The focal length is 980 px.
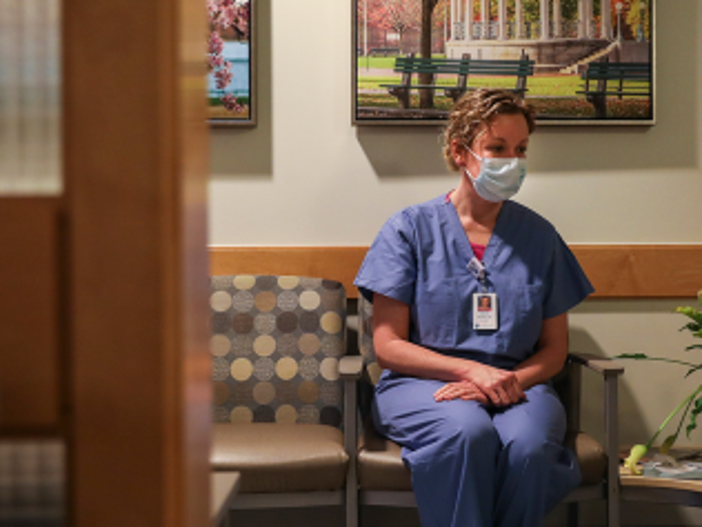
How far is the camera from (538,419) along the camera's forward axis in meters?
2.38

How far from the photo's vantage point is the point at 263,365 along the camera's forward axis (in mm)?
2834

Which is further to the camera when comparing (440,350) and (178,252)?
(440,350)

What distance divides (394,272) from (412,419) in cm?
41

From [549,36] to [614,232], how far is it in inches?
24.9

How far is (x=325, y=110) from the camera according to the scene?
9.90 ft

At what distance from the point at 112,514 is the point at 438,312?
1.84 meters

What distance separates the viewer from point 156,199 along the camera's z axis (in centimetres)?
79

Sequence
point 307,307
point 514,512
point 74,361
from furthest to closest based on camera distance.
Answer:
point 307,307, point 514,512, point 74,361

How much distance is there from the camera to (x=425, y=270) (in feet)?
8.61

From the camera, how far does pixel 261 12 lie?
3019mm

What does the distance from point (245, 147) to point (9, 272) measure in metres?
2.25

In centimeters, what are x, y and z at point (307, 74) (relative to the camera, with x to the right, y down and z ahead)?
(-13, -58, 302)

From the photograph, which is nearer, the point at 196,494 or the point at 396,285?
the point at 196,494

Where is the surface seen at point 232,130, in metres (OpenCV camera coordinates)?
(-0.36, -0.41, 3.03)

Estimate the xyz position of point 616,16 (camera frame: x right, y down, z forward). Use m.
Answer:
(0.81, -0.76, 2.95)

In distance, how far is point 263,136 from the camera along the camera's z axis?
3.03 meters

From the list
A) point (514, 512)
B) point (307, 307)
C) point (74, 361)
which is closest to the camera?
point (74, 361)

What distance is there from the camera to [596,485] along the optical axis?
2438 mm

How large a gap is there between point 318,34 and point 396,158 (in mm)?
448

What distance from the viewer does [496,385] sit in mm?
2445

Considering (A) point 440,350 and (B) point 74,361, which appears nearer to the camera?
(B) point 74,361

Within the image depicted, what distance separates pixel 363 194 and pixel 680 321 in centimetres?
105
